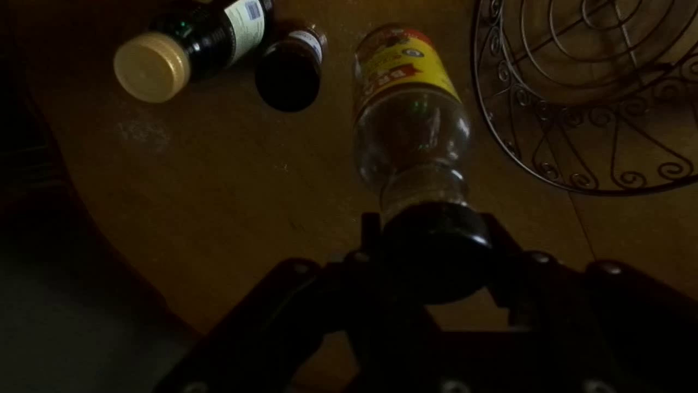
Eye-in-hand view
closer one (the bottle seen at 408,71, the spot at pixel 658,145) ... bottle seen at 408,71
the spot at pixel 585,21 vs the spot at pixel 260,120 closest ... spot at pixel 585,21
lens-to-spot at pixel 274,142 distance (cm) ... 46.5
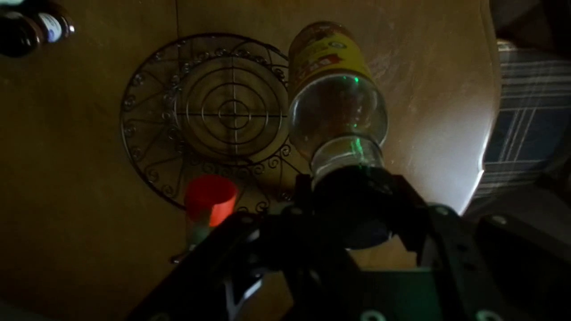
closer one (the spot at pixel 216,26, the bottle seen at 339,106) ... bottle seen at 339,106
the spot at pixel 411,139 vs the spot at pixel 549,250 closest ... spot at pixel 549,250
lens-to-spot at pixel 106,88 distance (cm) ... 54.5
